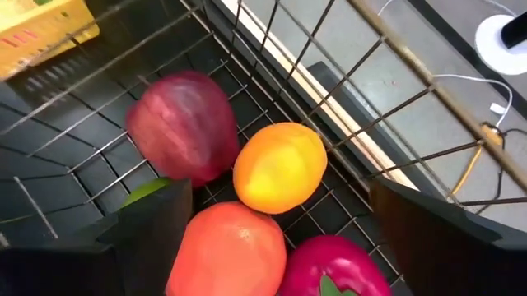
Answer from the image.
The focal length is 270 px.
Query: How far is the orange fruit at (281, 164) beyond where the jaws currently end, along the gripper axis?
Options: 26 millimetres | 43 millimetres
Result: 43 millimetres
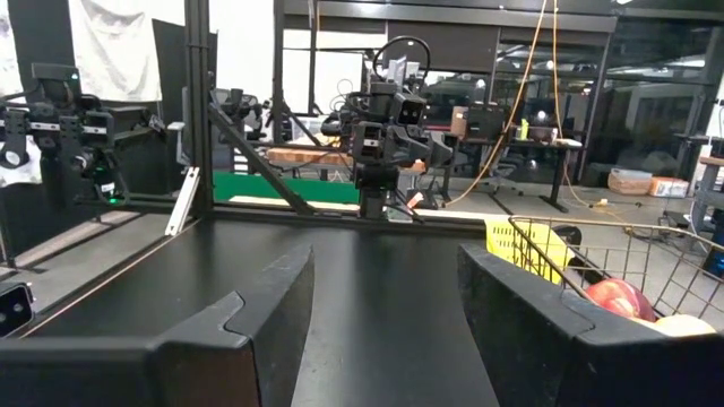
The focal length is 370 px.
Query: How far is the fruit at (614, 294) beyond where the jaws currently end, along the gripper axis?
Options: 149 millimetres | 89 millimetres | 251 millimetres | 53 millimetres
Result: 251 millimetres
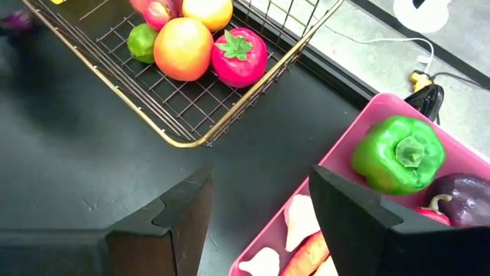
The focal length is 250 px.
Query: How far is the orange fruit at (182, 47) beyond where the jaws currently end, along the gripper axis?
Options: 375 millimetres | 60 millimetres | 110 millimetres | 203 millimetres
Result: 203 millimetres
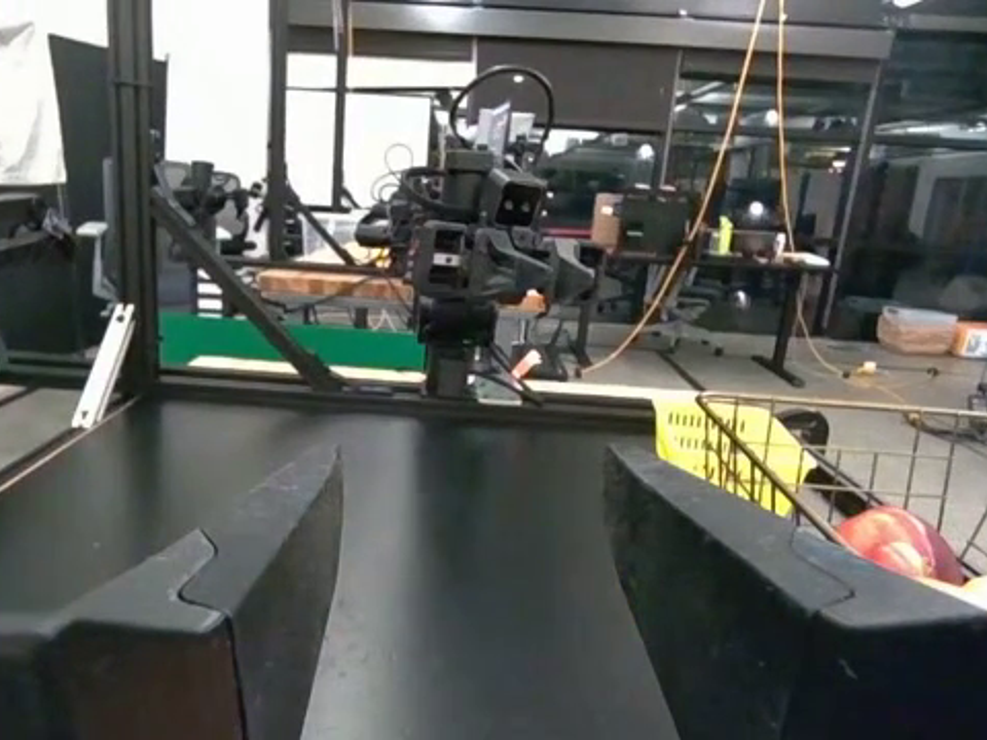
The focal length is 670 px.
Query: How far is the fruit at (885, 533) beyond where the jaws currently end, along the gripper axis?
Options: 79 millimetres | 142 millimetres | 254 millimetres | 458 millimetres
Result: 254 millimetres
